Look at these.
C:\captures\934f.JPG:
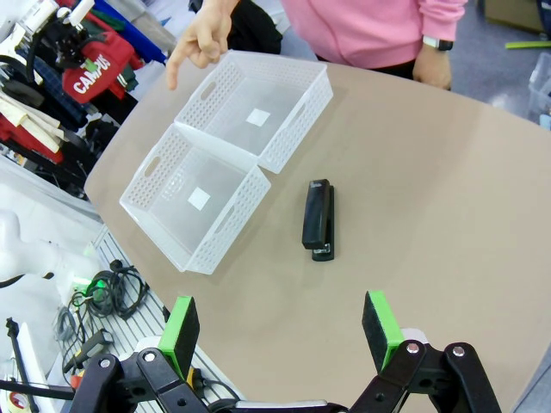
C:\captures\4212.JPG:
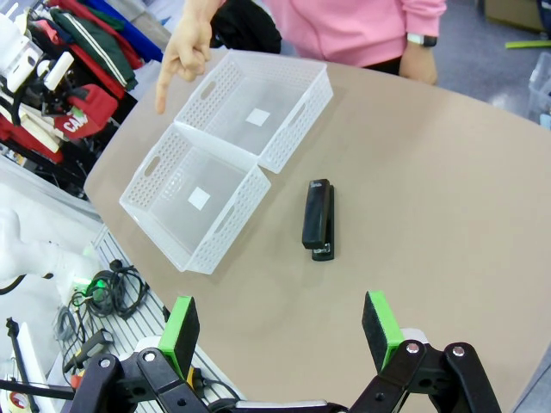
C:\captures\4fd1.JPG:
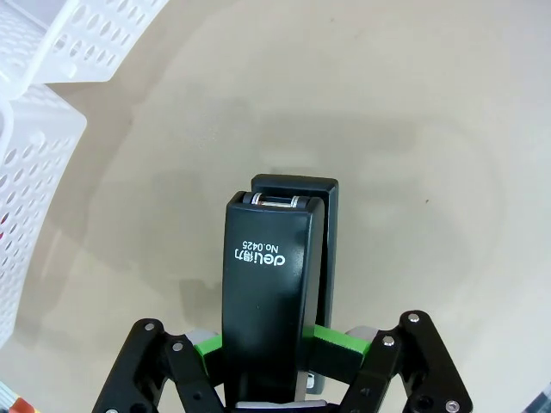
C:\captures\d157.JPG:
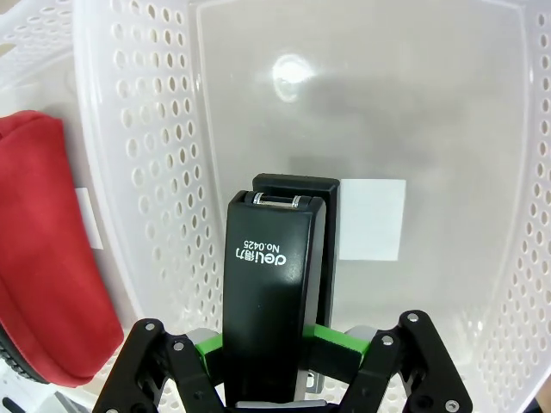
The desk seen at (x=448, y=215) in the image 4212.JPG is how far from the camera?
38.8 cm
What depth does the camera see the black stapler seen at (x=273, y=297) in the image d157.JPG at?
8.8 cm
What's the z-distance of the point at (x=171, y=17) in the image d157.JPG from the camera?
12.6 cm
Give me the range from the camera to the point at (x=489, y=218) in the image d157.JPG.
15.3 cm
